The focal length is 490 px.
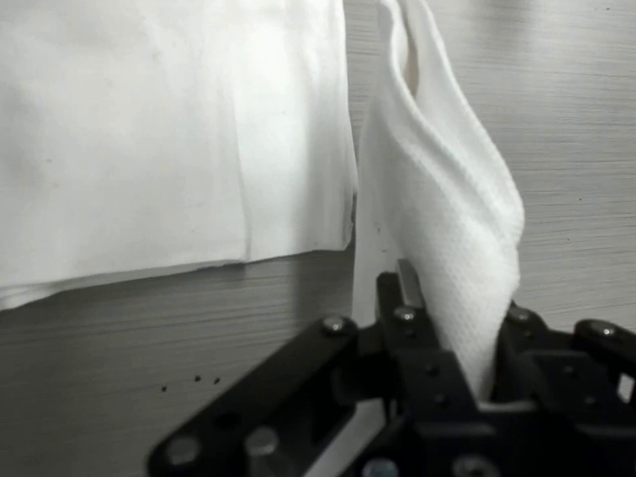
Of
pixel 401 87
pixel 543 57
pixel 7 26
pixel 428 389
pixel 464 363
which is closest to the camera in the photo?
pixel 428 389

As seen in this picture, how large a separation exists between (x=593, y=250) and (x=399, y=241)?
260 millimetres

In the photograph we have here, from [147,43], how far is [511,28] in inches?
8.64

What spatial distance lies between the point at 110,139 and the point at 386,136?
0.140 meters

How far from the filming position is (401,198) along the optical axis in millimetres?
145

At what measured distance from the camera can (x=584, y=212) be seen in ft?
1.100

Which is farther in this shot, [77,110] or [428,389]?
[77,110]

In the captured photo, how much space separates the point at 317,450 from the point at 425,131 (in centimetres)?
9.0

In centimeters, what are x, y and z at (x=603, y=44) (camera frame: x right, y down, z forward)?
(19.6, -13.3, 32.4)

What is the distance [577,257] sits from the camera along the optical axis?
1.107 ft

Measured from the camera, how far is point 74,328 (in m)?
0.242

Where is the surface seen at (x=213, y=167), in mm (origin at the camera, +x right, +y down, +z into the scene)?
(-51, -35, 241)

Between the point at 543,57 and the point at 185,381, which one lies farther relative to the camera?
the point at 543,57

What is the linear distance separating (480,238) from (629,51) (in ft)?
0.966

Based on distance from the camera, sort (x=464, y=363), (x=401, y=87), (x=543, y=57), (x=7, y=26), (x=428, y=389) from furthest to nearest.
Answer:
1. (x=543, y=57)
2. (x=7, y=26)
3. (x=401, y=87)
4. (x=464, y=363)
5. (x=428, y=389)

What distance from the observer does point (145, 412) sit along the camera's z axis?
256 mm

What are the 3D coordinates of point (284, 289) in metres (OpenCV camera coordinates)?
(-0.018, 0.028, 0.268)

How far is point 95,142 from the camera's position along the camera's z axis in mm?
226

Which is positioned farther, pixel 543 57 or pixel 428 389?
pixel 543 57

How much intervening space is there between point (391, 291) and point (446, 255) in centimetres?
2.2

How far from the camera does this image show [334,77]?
25.8 centimetres

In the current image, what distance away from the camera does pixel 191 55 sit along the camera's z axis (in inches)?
9.31

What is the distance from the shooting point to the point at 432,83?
0.493ft
